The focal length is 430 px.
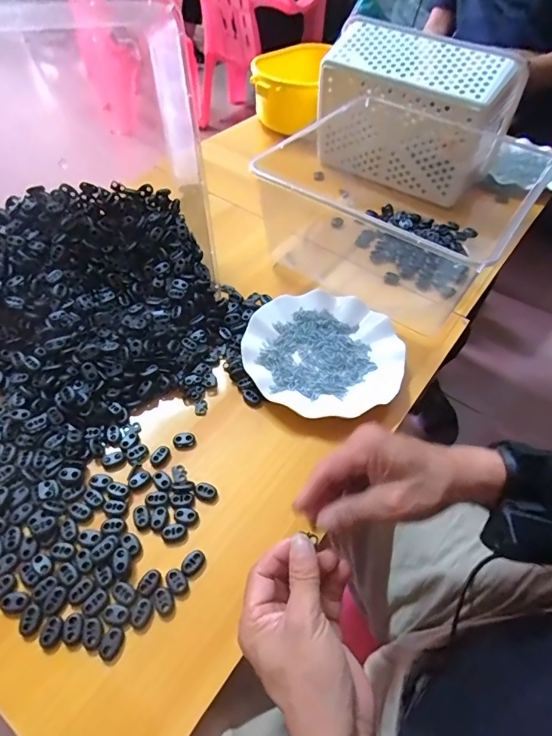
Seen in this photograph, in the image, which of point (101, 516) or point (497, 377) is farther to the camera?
point (497, 377)

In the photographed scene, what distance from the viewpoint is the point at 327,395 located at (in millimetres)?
470

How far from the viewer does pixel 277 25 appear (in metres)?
1.616

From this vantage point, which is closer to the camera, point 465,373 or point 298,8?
point 465,373

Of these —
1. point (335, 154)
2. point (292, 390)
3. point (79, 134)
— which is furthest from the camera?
point (335, 154)

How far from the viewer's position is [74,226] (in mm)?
545

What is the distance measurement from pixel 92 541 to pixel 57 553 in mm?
28

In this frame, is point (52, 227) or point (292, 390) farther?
point (52, 227)

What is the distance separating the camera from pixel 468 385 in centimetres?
119.2

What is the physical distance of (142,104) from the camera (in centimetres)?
52.5

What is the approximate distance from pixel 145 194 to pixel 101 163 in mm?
61

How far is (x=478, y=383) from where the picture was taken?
1.185 meters

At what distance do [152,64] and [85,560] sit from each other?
0.525m

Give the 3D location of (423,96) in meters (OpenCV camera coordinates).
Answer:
(0.213, -0.389, 0.617)

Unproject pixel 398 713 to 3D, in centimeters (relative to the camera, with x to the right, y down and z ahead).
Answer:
(10.4, 29.4, 35.4)

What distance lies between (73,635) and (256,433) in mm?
227

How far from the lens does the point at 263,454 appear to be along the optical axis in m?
0.431

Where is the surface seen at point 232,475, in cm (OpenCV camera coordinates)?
(-4.2, 10.5, 41.7)

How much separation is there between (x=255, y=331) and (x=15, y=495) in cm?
28.9

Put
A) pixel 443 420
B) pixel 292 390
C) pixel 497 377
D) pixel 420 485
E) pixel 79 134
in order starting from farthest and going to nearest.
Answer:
pixel 497 377
pixel 443 420
pixel 79 134
pixel 292 390
pixel 420 485

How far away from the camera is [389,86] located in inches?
25.06

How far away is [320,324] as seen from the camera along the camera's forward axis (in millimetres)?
531

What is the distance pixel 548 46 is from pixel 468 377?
3.005 ft
